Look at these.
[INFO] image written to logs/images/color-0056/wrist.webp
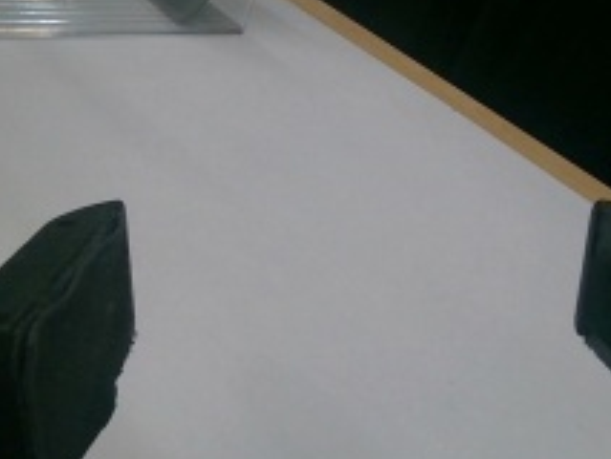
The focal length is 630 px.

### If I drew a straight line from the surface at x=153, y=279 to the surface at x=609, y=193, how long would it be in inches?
15.7 inches

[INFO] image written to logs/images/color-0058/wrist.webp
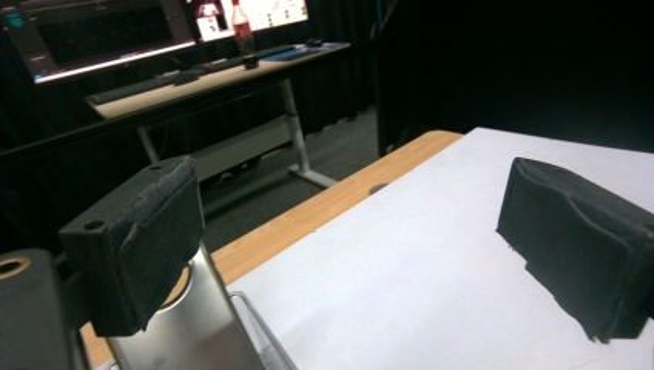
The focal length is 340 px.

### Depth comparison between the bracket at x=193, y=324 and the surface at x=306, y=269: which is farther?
the surface at x=306, y=269

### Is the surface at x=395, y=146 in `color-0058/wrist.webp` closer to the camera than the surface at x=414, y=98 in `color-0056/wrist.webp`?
no

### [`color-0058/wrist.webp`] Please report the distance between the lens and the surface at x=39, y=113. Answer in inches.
59.3 inches

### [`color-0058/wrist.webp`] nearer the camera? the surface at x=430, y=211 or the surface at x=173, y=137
the surface at x=430, y=211

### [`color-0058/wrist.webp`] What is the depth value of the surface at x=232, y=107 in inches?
80.0 inches

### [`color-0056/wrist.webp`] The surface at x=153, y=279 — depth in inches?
9.6 inches

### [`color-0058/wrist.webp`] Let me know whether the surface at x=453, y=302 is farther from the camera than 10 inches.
yes

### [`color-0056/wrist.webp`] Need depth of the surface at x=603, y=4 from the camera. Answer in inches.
58.8 inches

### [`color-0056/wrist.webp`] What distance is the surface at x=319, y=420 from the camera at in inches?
8.6 inches

